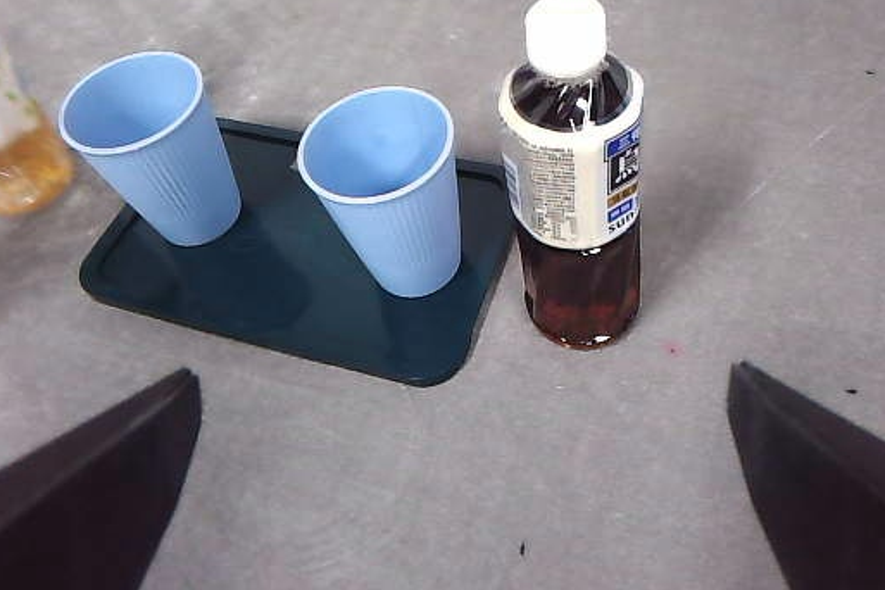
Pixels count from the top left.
If the image were flipped top to bottom before planning, on which side, left or right, would the tray at x=283, y=285 appear? Answer: Left
Which half of the photo should I crop off to remove the part of the tray at x=283, y=285, right or left? Answer: Left
